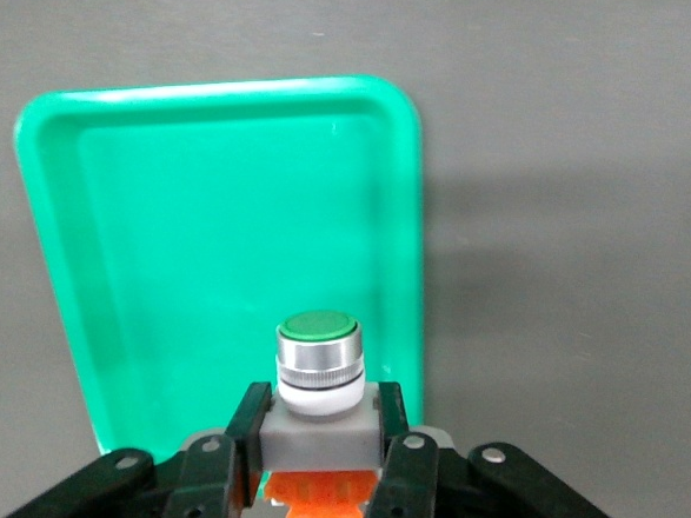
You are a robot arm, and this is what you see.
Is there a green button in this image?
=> yes
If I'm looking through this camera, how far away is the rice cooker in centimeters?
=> no rice cooker visible
